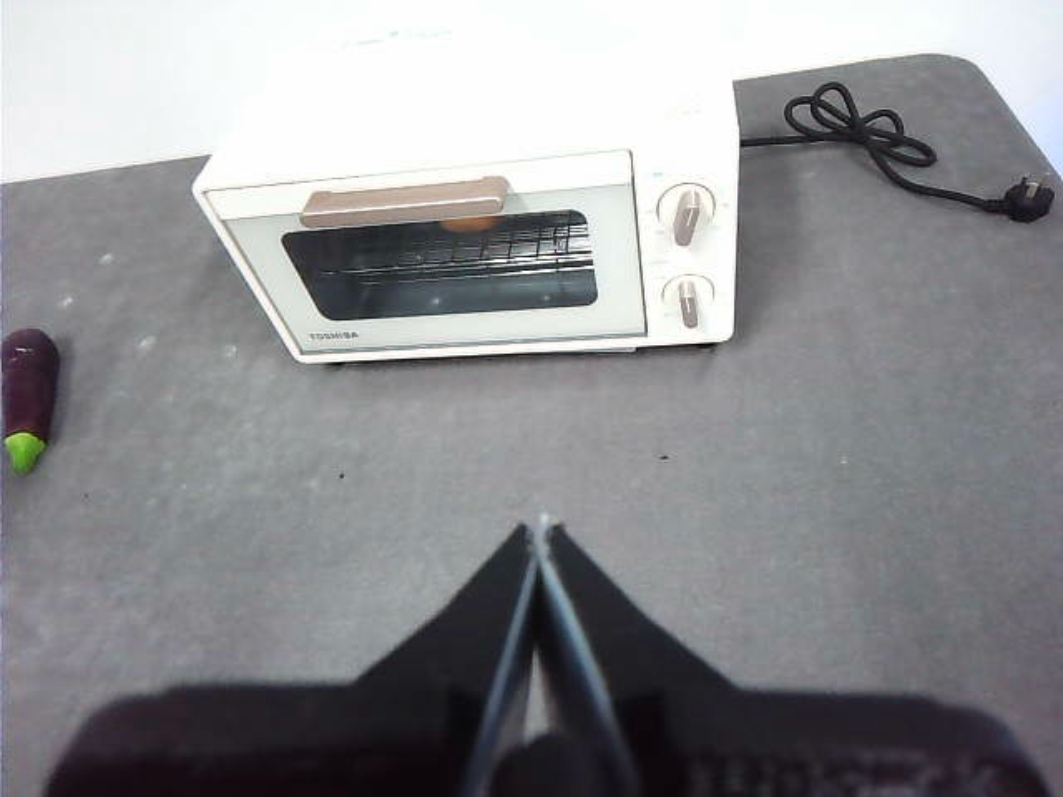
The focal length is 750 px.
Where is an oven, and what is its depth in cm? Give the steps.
Location: (484, 185)
Opposite edges: (211, 222), (735, 201)
Size in pixels = √((735 - 211)² + (222 - 201)²) = 524 px
Actual size ≈ 35.4 cm
Depth = focal length · actual size / size in pixels = 750 · 35.4 / 524 = 50.7 cm
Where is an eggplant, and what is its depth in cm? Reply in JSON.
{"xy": [29, 391], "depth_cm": 64.9}
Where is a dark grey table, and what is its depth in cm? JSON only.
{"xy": [831, 467], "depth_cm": 51.7}
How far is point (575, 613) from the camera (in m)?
0.096
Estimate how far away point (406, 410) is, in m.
0.609
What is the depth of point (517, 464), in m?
0.558
